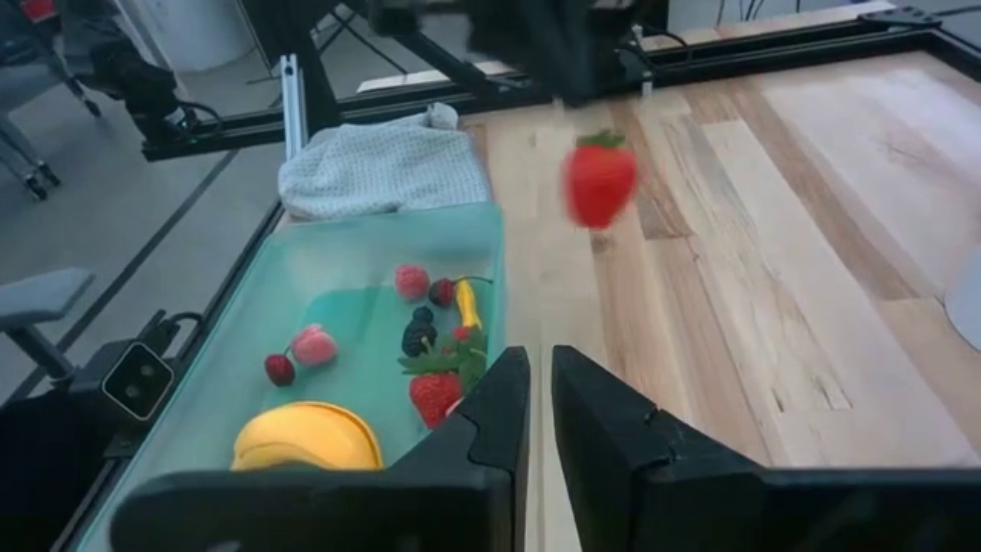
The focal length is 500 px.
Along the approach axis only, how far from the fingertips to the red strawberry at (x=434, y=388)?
Close to 4.8 inches.
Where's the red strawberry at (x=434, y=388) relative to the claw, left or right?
My answer: left.
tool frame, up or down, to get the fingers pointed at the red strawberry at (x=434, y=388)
Move down.
